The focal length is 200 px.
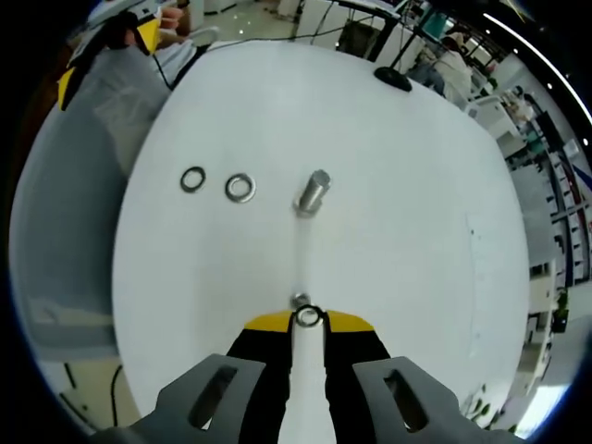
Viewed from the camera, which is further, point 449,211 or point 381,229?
point 449,211

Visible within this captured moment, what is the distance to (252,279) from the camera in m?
0.19

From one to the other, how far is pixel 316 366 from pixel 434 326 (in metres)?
0.19

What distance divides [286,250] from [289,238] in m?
0.01

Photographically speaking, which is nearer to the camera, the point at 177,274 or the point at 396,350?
the point at 177,274

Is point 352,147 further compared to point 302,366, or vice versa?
point 352,147

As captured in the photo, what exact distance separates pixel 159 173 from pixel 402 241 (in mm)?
338

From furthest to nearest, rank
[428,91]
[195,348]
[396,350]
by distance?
[428,91] → [396,350] → [195,348]

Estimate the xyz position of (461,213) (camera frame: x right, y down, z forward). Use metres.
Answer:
(0.306, -0.025, 0.288)

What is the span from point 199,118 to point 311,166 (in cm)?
18.6

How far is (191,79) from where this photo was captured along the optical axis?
0.25m

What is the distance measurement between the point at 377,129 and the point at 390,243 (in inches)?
7.67

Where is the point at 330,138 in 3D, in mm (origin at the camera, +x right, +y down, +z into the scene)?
(40, -127, 261)

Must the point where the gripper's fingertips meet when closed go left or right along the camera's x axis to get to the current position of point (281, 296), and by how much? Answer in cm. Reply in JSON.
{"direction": "left", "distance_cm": 2.6}

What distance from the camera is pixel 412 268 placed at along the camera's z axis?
0.23 m

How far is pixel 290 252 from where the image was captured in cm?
20.9

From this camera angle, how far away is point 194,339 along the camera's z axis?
0.16 meters

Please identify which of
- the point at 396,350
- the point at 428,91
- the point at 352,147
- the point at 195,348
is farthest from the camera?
the point at 428,91

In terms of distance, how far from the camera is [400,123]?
31.1 centimetres

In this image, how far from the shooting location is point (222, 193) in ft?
0.69

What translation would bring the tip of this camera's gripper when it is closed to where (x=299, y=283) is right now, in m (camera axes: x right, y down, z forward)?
(-0.008, -0.001, 0.077)

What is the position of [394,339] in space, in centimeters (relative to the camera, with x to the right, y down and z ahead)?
(12.0, 14.8, 20.4)

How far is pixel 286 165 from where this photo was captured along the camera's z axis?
0.24 metres

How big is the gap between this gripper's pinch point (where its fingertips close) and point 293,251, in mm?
93

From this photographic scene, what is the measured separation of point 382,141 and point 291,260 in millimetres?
240

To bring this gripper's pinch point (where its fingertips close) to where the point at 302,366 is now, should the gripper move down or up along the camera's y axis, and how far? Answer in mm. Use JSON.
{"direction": "down", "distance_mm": 95}

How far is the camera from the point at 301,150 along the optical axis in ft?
0.81
